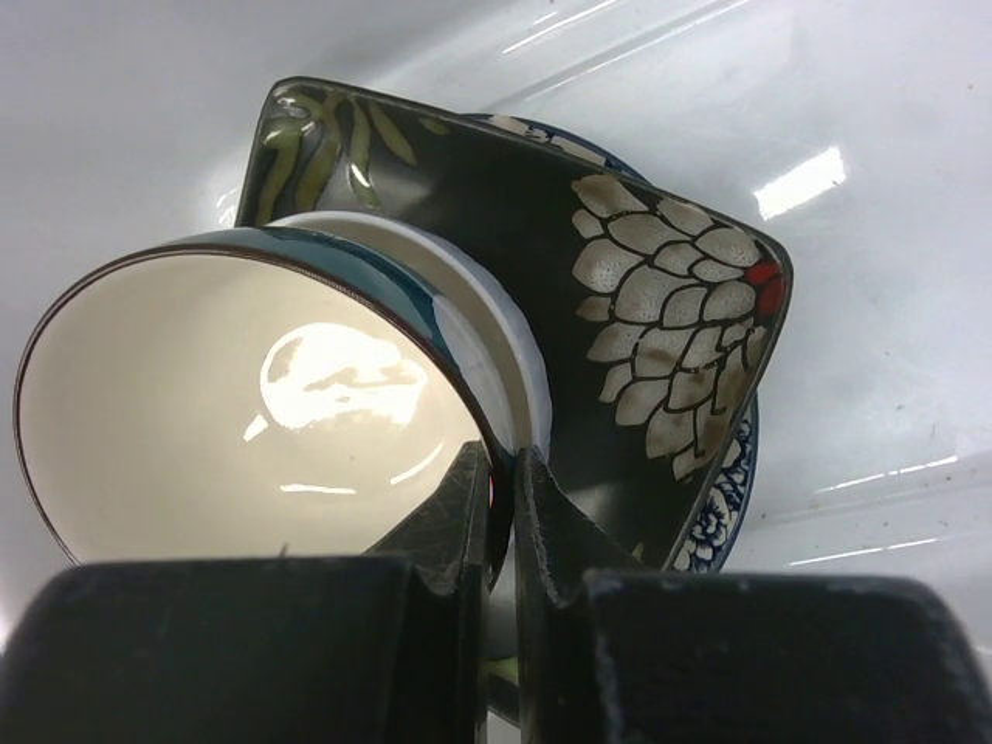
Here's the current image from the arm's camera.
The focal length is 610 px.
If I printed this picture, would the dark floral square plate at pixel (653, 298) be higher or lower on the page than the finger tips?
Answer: Higher.
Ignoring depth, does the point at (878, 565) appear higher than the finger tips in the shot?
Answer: No.
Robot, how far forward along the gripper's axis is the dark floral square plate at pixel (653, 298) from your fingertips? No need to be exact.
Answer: 6 cm.
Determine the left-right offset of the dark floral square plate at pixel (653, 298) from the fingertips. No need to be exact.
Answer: Right by 5 cm.
